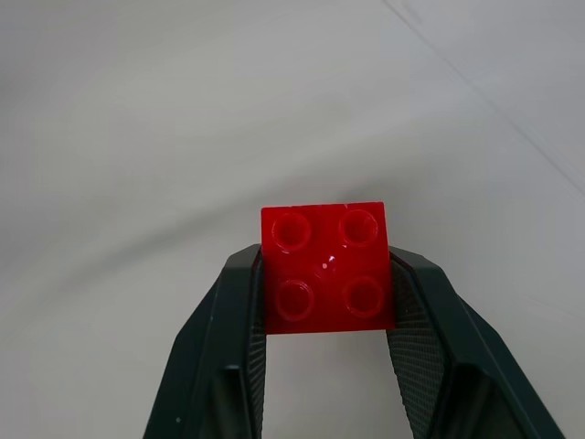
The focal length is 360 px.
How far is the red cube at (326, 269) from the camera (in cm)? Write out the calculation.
Physical span ≈ 2.9 cm
Edges: (324, 205), (329, 331)
Apparent span = √((329 − 324)² + (331 − 205)²) = 126 px
Distance = focal length × physical span / apparent span = 360 × 2.9 / 126 = 8.3 cm
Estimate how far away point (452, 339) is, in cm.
6.1
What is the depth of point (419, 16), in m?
0.198
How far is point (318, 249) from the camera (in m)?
0.084
